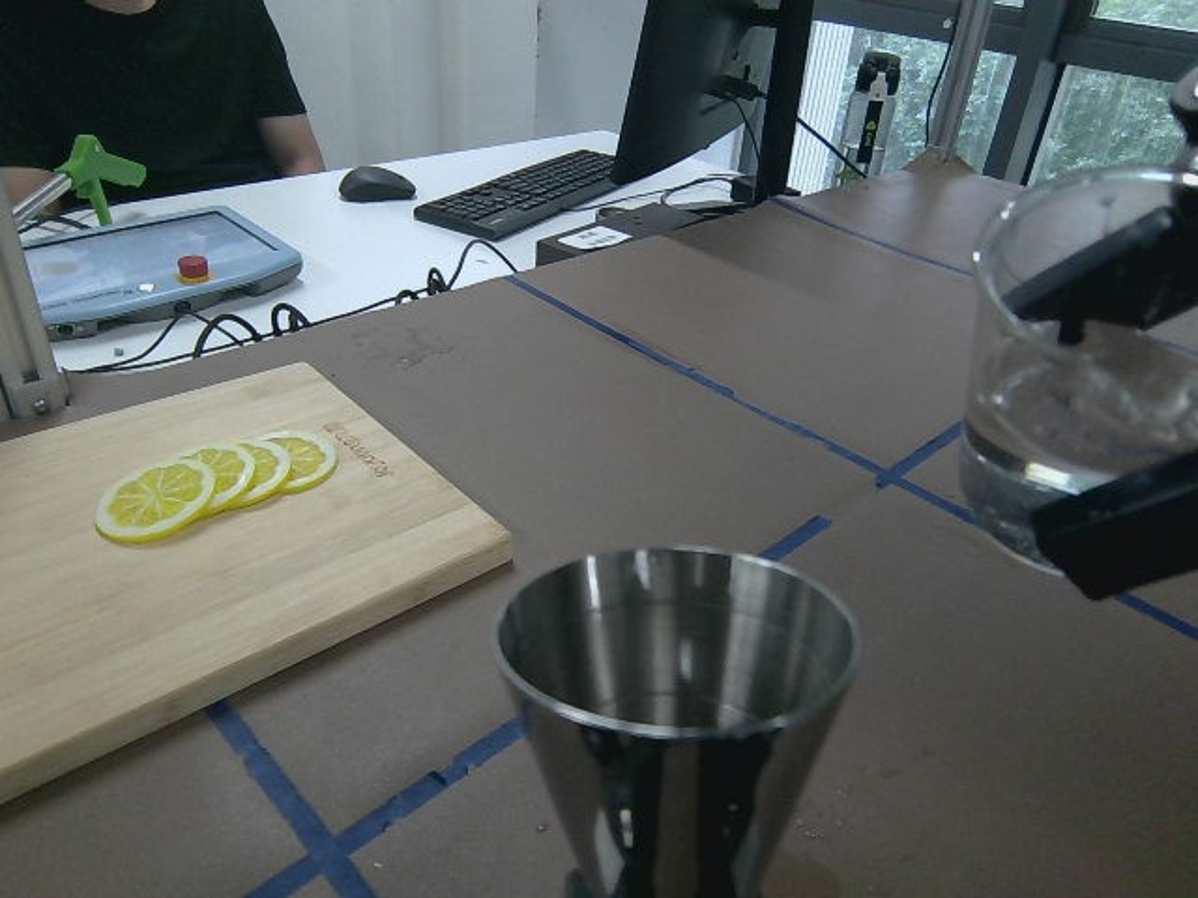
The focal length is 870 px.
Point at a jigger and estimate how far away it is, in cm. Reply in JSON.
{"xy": [680, 678], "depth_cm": 14.7}
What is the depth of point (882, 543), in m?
0.50
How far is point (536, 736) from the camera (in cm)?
11.1
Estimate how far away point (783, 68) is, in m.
1.07
